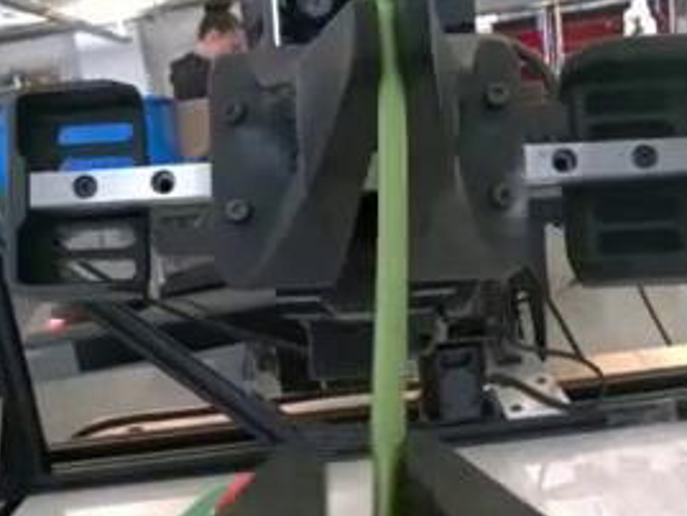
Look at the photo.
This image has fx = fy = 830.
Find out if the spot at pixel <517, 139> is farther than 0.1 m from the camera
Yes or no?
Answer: Yes.
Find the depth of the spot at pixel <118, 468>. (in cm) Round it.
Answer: 68 cm.
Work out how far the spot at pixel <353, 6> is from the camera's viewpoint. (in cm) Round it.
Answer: About 13 cm.
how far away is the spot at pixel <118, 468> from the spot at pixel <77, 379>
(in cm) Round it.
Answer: Around 34 cm.
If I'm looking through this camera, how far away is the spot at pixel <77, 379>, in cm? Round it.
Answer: I'd say 99 cm.
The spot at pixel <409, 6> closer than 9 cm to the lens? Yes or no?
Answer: No.
